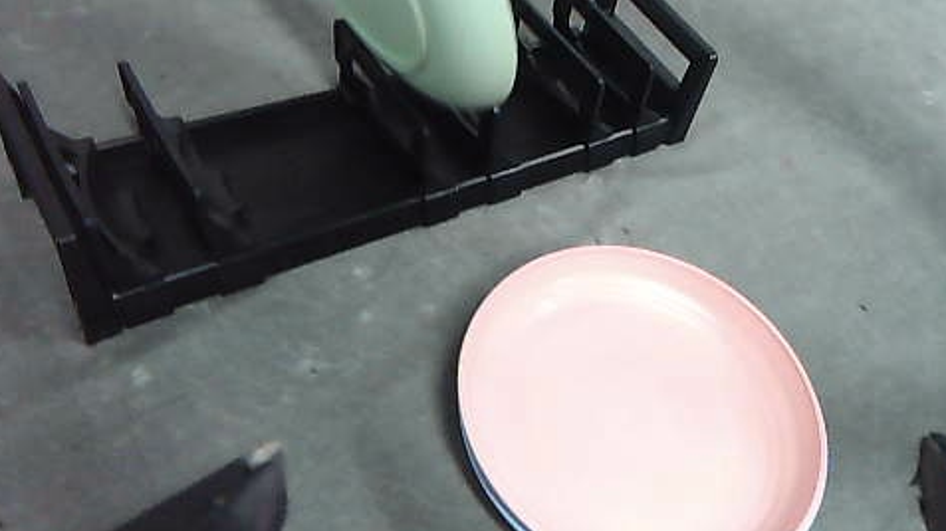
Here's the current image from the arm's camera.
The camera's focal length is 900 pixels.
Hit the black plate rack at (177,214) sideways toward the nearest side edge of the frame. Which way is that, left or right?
left
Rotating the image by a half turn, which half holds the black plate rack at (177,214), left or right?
right
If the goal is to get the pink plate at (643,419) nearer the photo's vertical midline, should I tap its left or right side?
right
